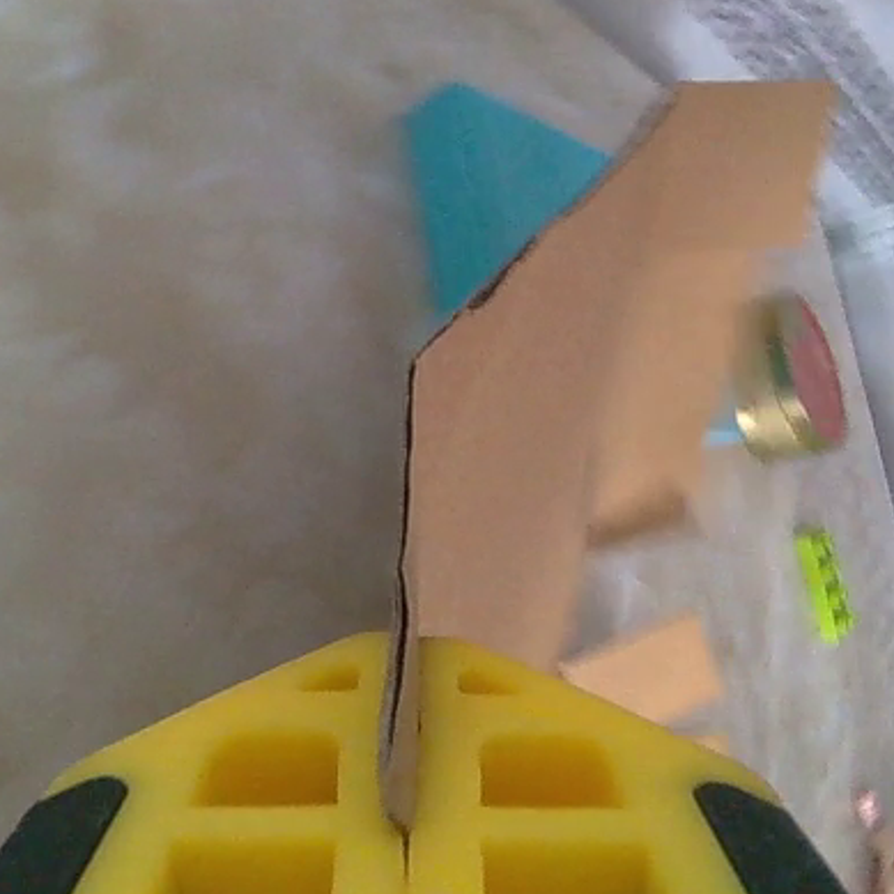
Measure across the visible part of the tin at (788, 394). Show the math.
Actual size ≈ 9.8 cm
Edge pixels: (788, 290), (788, 456)
Size in the image = 456 - 290 = 166 px
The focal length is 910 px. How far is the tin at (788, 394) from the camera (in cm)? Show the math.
Distance from the camera = focal length * actual size / size in the image = 910 * 9.8 / 166 = 53.7 cm
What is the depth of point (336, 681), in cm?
8.1
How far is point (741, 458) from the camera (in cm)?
51.4
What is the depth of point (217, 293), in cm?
25.3
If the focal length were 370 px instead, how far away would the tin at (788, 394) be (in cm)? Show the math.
Distance from the camera = focal length * actual size / size in the image = 370 * 9.8 / 166 = 21.8 cm
